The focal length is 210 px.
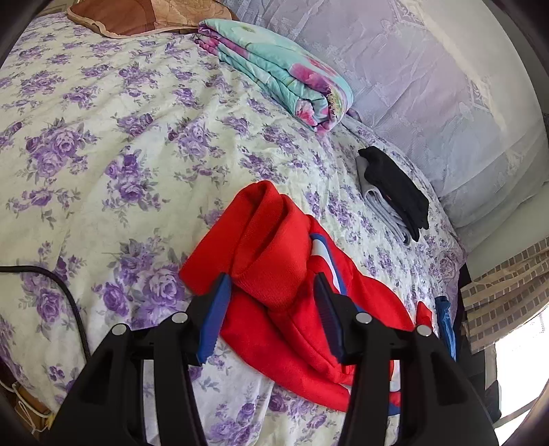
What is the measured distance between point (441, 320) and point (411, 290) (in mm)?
250

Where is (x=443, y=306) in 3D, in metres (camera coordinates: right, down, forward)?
(0.584, 0.274, 0.500)

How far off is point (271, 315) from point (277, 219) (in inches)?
2.61

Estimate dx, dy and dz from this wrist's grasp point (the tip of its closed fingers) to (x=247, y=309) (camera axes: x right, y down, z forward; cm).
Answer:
(-1.5, 1.7, -0.7)

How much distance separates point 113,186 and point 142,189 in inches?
0.99

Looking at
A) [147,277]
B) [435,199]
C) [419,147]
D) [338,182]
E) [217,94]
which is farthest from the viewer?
[435,199]

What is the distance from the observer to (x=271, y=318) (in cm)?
12.4

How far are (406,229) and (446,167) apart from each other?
0.457m

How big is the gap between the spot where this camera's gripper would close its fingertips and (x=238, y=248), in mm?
29

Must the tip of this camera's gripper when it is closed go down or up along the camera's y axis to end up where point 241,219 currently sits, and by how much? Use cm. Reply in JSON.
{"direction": "up", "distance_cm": 3.9}

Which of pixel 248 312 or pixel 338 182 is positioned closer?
pixel 248 312

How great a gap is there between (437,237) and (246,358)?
0.921 m

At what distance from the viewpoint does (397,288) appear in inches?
14.36

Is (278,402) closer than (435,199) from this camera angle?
Yes

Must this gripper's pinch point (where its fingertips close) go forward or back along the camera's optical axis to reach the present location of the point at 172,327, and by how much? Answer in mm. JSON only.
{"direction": "back", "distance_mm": 63}

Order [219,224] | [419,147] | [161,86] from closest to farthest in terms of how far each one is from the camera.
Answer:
[219,224]
[161,86]
[419,147]

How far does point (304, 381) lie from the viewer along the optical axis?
12.2cm

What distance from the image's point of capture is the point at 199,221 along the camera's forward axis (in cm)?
15.7

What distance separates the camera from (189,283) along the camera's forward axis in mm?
123

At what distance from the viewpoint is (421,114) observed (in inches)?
23.22

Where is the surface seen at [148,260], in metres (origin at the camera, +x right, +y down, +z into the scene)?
(-0.079, 0.022, 0.118)

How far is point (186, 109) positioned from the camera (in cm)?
21.4

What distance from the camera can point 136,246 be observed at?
116 mm

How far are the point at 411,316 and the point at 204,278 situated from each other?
446 mm

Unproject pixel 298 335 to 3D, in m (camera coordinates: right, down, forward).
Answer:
(0.016, 0.067, 0.117)

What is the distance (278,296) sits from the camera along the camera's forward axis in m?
0.119

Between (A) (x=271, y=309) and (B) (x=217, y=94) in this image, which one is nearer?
(A) (x=271, y=309)
